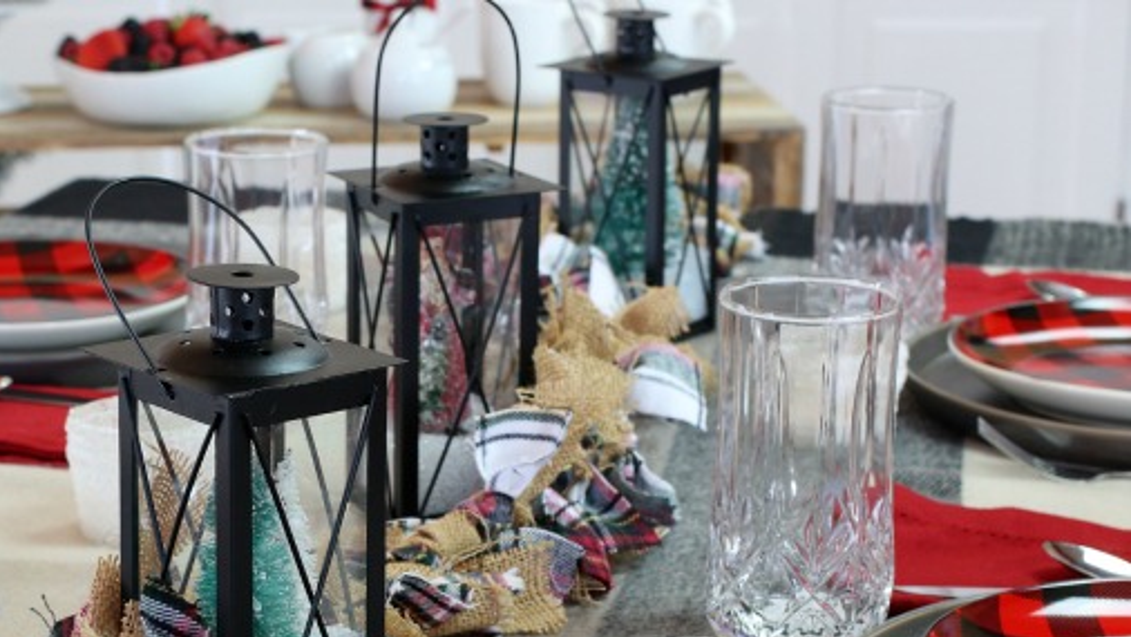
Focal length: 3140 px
The z-distance from the camera to the stacked plate @ column 23, row 293 is 6.6 feet.
Looking at the white bowl of berries and the black metal lantern @ column 262, row 486, the camera sits closer to the black metal lantern.
Looking at the spot at column 322, row 86 and the spot at column 1125, row 454, the one further back is the spot at column 322, row 86.
